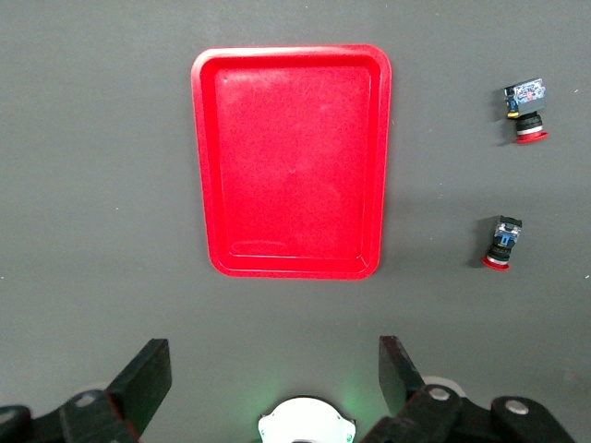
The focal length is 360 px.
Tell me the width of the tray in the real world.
26.7 cm.
